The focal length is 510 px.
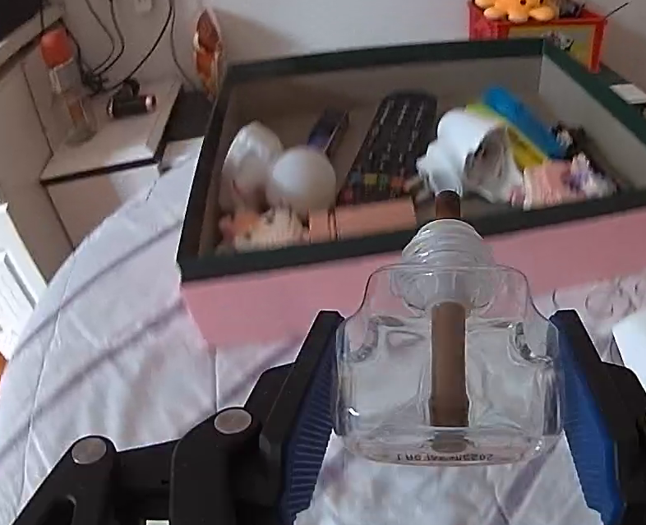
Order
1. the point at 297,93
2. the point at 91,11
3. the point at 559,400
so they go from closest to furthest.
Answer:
the point at 559,400 < the point at 297,93 < the point at 91,11

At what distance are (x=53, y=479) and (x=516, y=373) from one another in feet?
0.312

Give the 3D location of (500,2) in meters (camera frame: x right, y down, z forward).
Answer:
(0.408, -0.626, 1.050)

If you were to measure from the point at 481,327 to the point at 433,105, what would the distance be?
0.995 feet

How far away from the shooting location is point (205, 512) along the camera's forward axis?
65 mm

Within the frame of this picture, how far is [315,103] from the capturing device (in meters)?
0.413

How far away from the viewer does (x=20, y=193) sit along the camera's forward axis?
929 millimetres

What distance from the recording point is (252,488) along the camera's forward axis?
7.4cm

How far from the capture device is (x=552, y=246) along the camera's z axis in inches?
9.01

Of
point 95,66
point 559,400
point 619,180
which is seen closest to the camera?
point 559,400

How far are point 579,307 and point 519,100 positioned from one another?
24.3cm

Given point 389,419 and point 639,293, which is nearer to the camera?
point 389,419

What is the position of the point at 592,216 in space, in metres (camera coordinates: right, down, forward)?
(0.129, -0.020, 0.219)

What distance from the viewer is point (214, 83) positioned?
119.4 cm

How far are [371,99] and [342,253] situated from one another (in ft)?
0.769

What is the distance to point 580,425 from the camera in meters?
0.085

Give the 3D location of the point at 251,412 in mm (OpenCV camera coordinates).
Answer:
(-14, 27, 90)

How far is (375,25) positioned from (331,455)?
4.140 ft

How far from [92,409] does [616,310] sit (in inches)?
10.78

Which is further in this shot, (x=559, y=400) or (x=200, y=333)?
(x=200, y=333)

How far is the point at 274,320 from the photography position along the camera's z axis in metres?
0.246

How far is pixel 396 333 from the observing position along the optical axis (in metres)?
0.111
